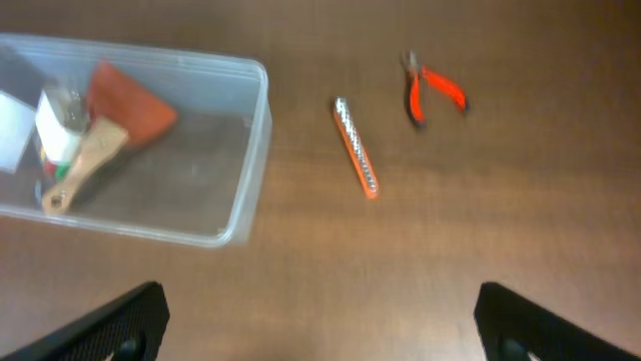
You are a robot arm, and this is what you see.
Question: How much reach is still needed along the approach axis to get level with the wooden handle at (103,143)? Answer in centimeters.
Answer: 29 cm.

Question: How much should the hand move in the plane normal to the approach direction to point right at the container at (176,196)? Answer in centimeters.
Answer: Left: 17 cm and down: 11 cm.

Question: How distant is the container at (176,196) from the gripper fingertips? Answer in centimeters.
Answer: 35 cm.

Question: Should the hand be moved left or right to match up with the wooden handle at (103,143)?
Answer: Left.

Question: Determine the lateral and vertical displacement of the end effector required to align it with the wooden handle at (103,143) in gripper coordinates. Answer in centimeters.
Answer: Left: 25 cm and down: 5 cm.

